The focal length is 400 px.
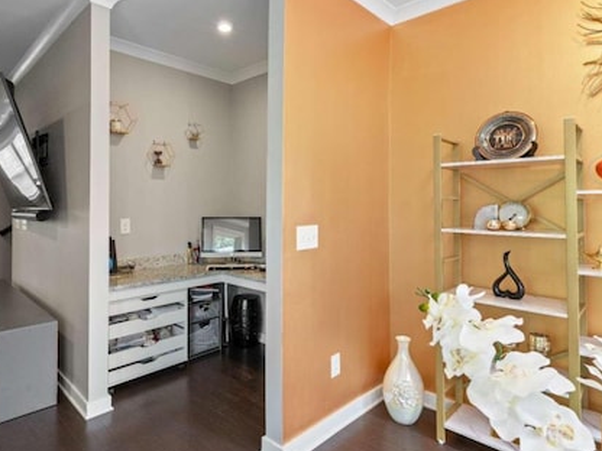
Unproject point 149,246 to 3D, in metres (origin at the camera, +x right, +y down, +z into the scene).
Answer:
(-1.37, 0.18, 3.45)

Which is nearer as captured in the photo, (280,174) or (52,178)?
(280,174)

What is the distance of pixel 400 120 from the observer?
279cm

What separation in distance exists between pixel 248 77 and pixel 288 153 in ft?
7.22

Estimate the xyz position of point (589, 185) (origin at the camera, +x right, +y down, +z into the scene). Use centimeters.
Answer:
(149, -21, 219)

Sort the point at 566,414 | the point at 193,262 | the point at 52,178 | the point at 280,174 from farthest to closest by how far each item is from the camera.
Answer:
the point at 193,262
the point at 52,178
the point at 280,174
the point at 566,414

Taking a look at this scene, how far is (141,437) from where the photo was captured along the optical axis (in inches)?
87.2

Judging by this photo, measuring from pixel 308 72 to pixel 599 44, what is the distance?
4.83 ft

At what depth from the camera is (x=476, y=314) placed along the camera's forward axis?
0.61 metres

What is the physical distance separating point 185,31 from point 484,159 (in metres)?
2.31

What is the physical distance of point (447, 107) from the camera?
2.59m

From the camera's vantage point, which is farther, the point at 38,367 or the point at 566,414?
the point at 38,367

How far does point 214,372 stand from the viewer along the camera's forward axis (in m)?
3.12

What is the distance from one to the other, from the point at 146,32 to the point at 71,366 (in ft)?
8.26

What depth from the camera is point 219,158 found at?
3986 mm

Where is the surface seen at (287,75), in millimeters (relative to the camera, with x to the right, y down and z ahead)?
(-79, -770, 2004)

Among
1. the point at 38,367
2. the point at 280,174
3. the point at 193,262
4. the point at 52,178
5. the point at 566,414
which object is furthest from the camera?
the point at 193,262

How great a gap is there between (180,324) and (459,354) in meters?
2.82

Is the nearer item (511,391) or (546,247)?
(511,391)

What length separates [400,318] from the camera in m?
2.81

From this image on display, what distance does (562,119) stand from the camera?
7.31 feet

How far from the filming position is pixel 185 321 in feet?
10.4

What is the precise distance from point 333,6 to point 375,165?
1.01m
